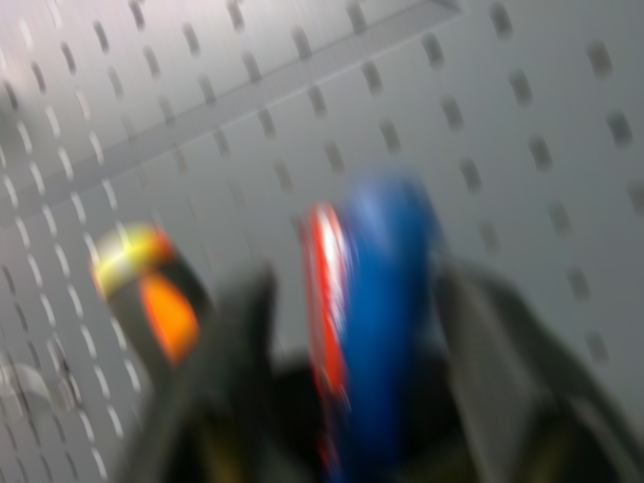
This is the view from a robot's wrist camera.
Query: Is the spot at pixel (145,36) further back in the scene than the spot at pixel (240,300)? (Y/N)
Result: Y
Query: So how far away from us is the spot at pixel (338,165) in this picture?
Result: About 0.189m from the camera.
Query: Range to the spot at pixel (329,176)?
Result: Its depth is about 0.191m.
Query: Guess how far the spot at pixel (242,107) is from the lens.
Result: It's about 0.202m away.
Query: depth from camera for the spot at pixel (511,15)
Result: Its depth is about 0.156m.
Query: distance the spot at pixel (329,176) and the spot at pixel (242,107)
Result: Roughly 0.057m.
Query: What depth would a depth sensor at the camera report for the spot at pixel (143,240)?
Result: Roughly 0.129m.
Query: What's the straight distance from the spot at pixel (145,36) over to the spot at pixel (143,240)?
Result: My estimate is 0.145m.
